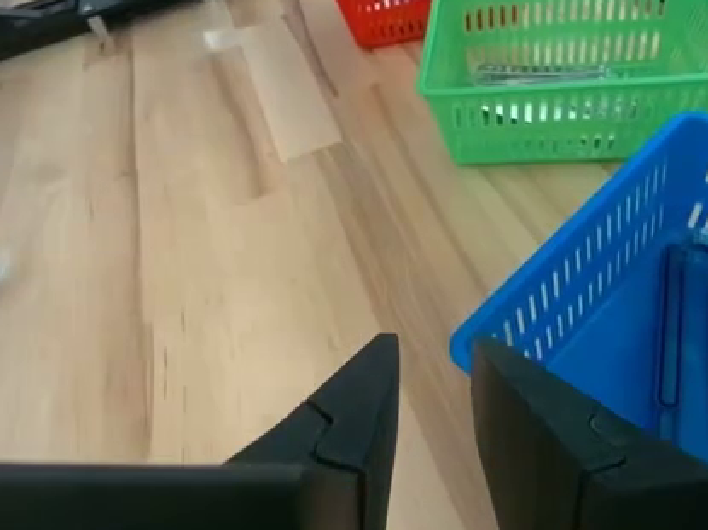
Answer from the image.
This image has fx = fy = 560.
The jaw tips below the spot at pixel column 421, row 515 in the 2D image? no
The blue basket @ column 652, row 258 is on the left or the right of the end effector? right
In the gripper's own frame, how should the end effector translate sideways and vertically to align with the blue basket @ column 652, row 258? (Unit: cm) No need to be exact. right: 11 cm; down: 3 cm
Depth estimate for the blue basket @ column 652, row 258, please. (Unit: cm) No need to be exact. 25 cm
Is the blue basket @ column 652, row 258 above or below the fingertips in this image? above
